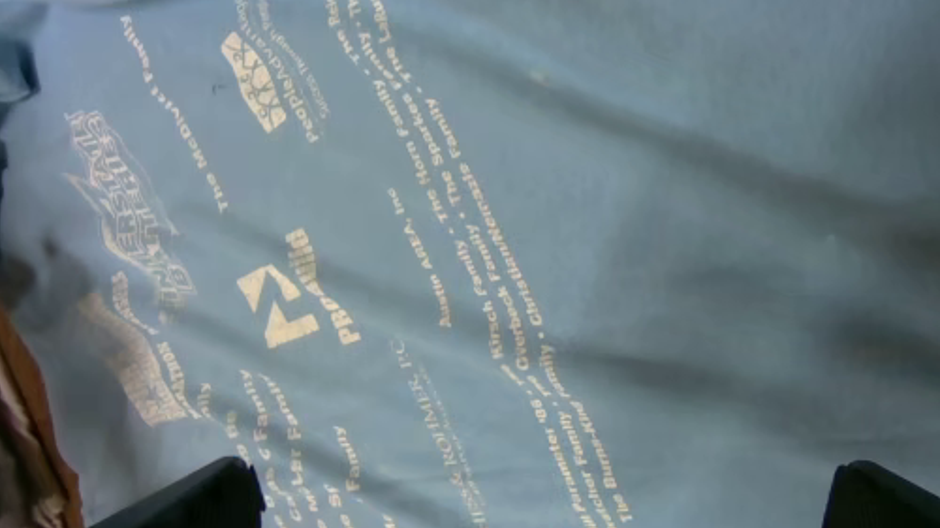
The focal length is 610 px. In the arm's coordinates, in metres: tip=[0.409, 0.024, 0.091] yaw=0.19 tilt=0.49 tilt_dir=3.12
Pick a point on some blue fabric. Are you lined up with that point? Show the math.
Blue fabric: at (643, 250)
Going straight down, the gripper lands at: (703, 290)
Gap right in the picture ~ -0.019 m
Gap up in the picture ~ 0.010 m
Picture right, in the arm's axes = (cos(yaw), sin(yaw)) = (cos(0.19), sin(0.19)) = (0.982, 0.189)
Picture up, in the arm's axes = (-sin(yaw), cos(yaw)) = (-0.189, 0.982)
Move = gap right * picture right + gap up * picture up = -0.019 * (0.982, 0.189) + 0.010 * (-0.189, 0.982) = (-0.021, 0.006) m
Target = tip + move = (0.409, 0.024) + (-0.021, 0.006) = (0.388, 0.030) m
Distance to move = sqrt((-0.021)**2 + 0.006**2) = 0.022 m
Lined up (within 0.02 m)? 0.022 >= 0.02, so no
